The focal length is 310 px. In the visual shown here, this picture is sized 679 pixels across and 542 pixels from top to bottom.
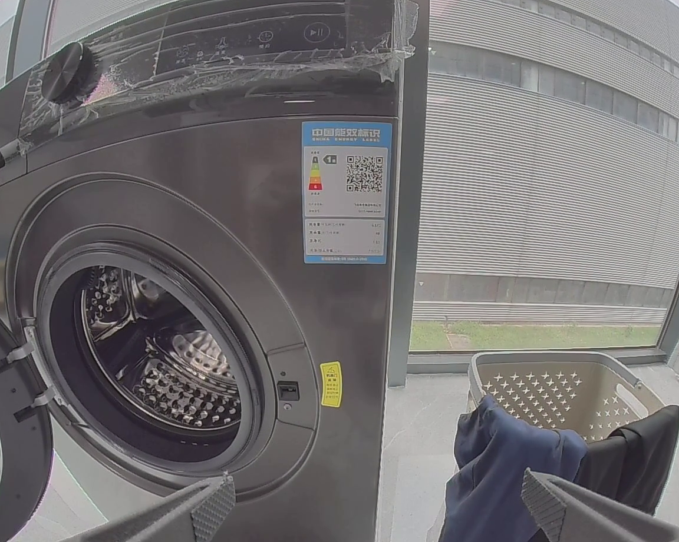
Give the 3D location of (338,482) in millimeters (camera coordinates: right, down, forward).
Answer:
(-7, 264, 328)

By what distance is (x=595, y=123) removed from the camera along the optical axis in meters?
0.867

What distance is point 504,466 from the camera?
333 millimetres

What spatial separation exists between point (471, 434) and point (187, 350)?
1.932ft

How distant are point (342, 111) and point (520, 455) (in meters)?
0.455

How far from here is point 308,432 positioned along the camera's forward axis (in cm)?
31.1

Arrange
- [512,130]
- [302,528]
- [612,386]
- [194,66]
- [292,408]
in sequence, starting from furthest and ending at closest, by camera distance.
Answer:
[512,130] > [612,386] > [302,528] > [292,408] > [194,66]

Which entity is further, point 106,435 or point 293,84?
point 106,435

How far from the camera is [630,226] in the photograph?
0.954m

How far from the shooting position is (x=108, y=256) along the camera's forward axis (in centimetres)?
27.1

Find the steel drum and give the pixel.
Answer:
(155, 363)

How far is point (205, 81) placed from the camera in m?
0.214

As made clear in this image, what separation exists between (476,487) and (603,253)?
3.804ft

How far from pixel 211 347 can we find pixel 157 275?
0.378 meters

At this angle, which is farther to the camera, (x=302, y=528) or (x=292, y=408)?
(x=302, y=528)

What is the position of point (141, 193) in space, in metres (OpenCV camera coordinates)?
(-0.177, -0.074, 0.254)

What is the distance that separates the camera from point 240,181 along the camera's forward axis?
0.791ft

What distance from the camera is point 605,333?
1.091 metres
